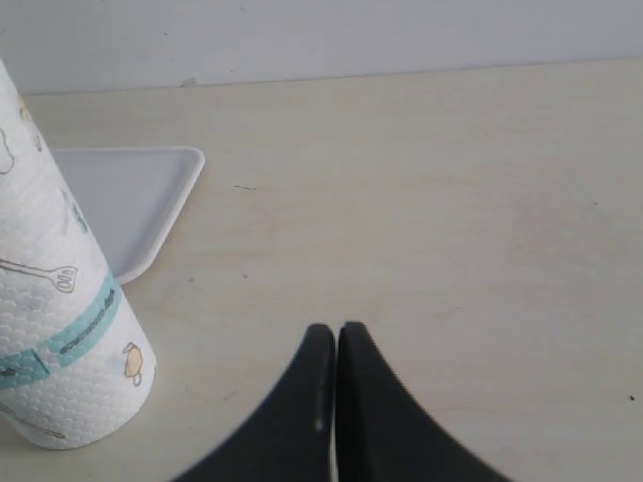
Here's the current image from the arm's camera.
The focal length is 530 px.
<question>How far must the fingertips go to be at the roll at (77, 355)?</question>
<answer>18.7 cm</answer>
<question>Can you confirm the tray at (131, 191) lies to the right of the end effector?</question>
<answer>no</answer>
<question>Still short of the tray at (131, 191) after the jaws advance 15 cm straight ahead?</question>
<answer>yes</answer>
